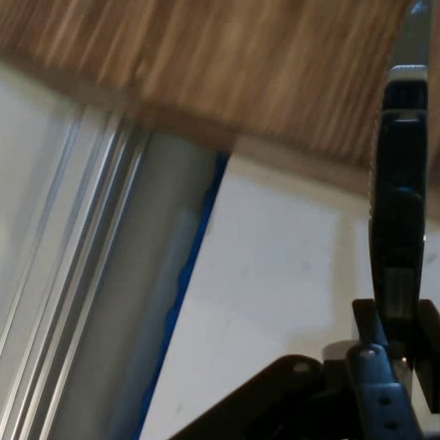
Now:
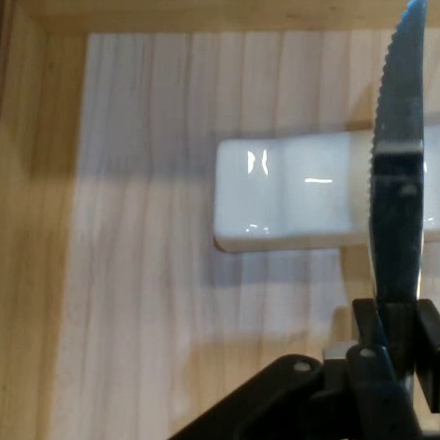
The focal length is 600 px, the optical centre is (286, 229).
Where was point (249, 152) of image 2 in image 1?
out of view
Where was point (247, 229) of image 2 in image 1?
out of view
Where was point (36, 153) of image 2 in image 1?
out of view
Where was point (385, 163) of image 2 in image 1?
moved
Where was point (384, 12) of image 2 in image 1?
out of view
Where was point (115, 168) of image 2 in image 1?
out of view
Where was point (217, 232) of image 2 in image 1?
out of view
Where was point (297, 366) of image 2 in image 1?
on the gripper
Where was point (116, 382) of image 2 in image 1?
out of view
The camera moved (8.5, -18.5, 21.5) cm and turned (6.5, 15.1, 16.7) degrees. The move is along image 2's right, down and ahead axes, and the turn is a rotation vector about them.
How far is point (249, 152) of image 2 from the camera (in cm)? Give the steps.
Same point in image 1: out of view, so can't triangulate
Depth by eye ≈ 23.4 cm
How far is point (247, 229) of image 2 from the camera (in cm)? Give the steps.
Same point in image 1: out of view, so can't triangulate
Depth by eye ≈ 22.7 cm
